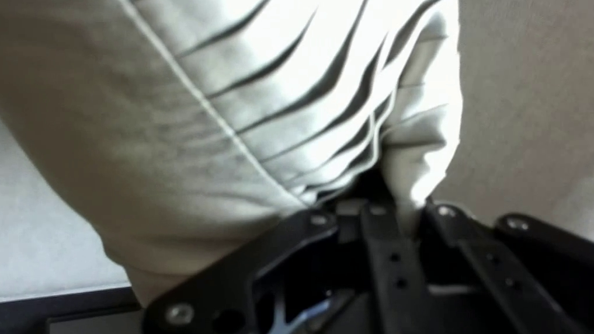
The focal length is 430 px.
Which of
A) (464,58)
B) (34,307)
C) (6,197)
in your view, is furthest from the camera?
(34,307)

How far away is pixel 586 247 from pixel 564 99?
232 millimetres

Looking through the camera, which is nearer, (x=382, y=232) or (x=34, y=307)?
(x=382, y=232)

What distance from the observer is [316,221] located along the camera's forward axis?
11.9 centimetres

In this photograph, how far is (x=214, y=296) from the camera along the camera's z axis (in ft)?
0.30

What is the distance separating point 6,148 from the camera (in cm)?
34.9

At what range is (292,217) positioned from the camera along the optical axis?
121 millimetres

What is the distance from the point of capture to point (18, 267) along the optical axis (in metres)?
0.42

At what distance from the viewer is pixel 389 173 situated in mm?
135

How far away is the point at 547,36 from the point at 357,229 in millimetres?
249

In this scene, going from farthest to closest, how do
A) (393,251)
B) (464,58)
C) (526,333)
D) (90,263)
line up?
(90,263) → (464,58) → (393,251) → (526,333)

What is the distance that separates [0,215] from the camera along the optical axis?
1.256 feet

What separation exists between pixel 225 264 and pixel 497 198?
1.031ft

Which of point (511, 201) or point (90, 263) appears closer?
point (511, 201)

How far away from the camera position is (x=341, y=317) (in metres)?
0.09

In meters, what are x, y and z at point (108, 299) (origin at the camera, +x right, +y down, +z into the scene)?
(-0.532, 0.376, 1.231)

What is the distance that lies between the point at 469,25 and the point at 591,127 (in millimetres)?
112

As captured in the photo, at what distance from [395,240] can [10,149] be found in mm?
358

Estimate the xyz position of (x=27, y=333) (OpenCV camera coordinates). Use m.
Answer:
(-0.713, 0.440, 1.156)

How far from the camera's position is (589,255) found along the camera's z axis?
0.11m

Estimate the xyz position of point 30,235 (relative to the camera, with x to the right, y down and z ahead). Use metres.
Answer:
(-0.251, 0.064, 0.409)

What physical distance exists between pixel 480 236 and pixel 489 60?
23.7 cm

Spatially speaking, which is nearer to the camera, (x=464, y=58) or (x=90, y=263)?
(x=464, y=58)
